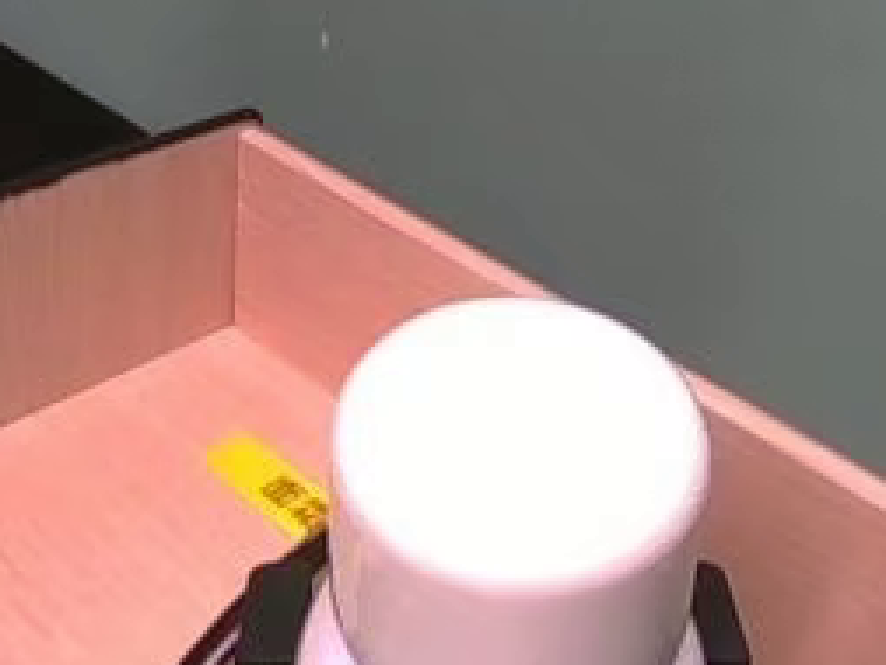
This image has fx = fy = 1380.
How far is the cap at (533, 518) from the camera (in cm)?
12.1
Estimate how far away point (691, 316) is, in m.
0.431
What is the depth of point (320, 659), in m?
0.134
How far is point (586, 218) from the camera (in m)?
0.450
